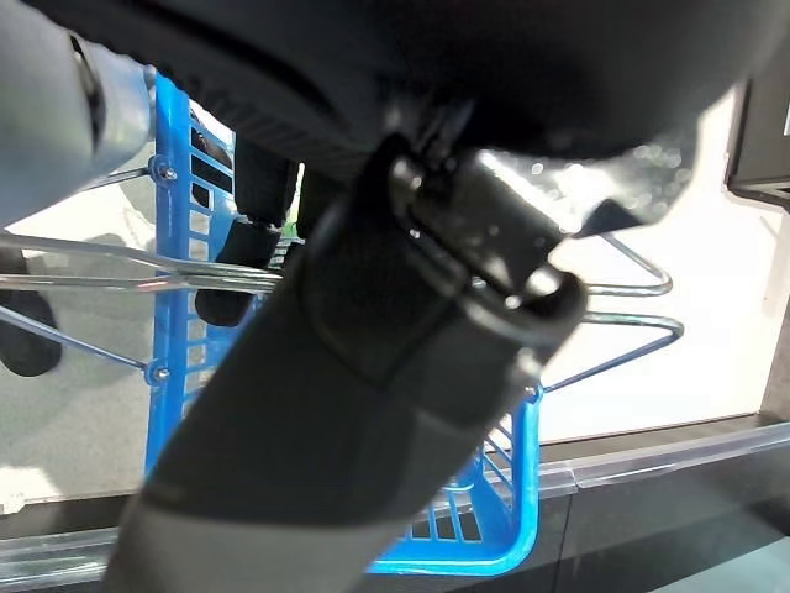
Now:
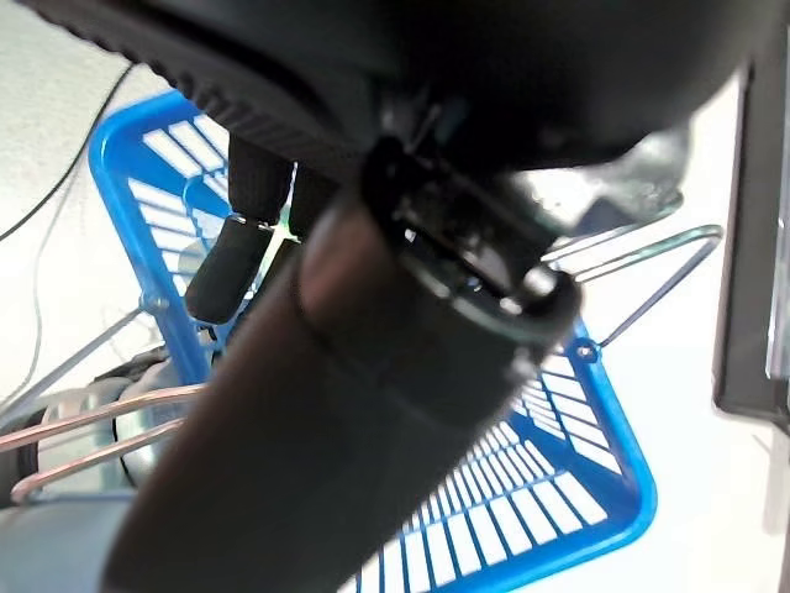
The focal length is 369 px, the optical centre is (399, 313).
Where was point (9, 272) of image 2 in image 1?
out of view
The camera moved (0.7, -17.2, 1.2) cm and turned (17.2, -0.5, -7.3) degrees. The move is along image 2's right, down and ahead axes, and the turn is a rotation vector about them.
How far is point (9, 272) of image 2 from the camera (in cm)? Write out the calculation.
In image 1: out of view, so can't triangulate
Estimated depth ≈ 44.1 cm
